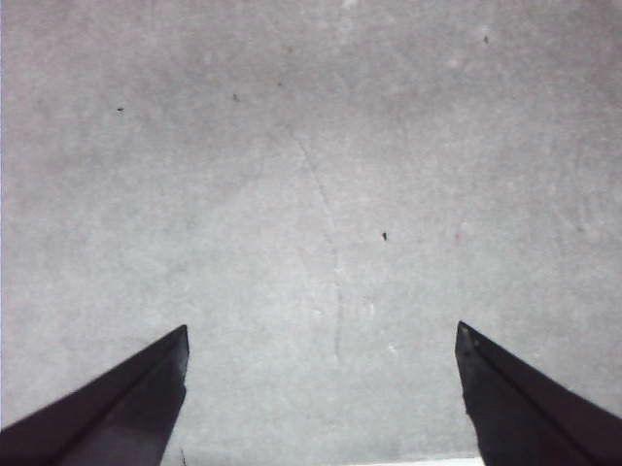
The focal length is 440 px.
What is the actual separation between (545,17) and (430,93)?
0.07 m

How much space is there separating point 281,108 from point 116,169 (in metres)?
0.11

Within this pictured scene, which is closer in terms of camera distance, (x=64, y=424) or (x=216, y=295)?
(x=64, y=424)

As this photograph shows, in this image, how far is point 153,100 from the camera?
27.4cm

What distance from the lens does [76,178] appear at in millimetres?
288

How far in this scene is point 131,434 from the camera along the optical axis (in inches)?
3.62

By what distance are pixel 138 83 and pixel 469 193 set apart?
213mm

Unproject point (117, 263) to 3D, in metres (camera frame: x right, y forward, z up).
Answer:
(-0.137, 0.295, -0.021)

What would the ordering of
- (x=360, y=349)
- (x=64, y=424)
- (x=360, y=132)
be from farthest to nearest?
1. (x=360, y=349)
2. (x=360, y=132)
3. (x=64, y=424)

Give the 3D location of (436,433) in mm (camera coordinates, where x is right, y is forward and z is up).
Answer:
(75, 294, -134)

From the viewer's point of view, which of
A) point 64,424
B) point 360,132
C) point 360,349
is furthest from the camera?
point 360,349

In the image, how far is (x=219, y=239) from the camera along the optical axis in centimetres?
28.5

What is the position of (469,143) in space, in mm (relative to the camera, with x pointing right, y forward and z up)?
(86, 261, 53)

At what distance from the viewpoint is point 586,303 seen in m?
0.27

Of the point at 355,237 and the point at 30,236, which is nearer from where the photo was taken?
the point at 355,237

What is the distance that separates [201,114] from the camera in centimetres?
27.3

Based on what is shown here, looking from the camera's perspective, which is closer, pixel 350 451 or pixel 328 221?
pixel 328 221

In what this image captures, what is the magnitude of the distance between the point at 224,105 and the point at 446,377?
0.22 metres

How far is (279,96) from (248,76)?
0.02 m

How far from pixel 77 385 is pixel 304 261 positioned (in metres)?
0.19

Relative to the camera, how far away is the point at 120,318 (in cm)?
30.2

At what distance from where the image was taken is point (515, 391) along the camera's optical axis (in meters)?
0.09

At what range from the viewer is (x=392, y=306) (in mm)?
282
